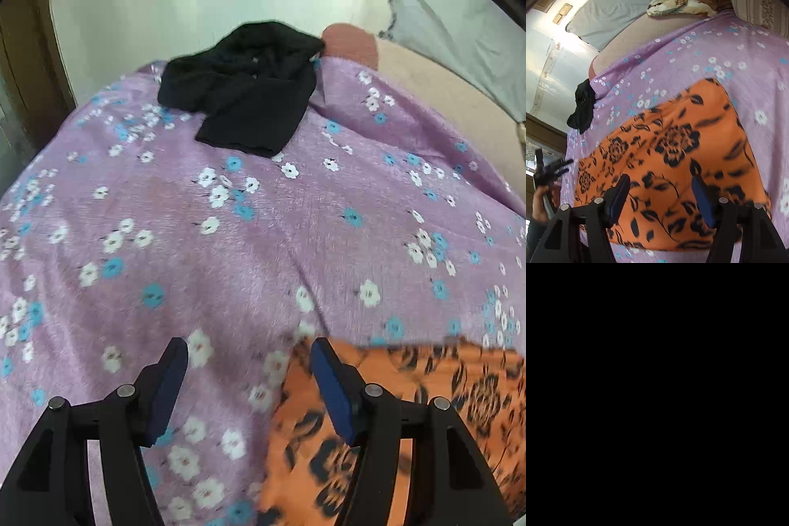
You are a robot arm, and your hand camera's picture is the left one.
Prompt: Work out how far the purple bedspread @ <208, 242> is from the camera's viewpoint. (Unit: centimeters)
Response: 21.3 centimeters.

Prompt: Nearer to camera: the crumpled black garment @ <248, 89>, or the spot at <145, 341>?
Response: The spot at <145, 341> is the nearer one.

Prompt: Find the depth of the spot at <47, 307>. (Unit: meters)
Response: Maybe 0.161 meters.

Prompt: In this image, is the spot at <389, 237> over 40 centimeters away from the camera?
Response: Nope

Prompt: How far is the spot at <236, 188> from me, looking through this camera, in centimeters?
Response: 25.0 centimeters, roughly.

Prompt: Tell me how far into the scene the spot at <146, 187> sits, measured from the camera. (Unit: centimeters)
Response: It's 24.4 centimeters away.

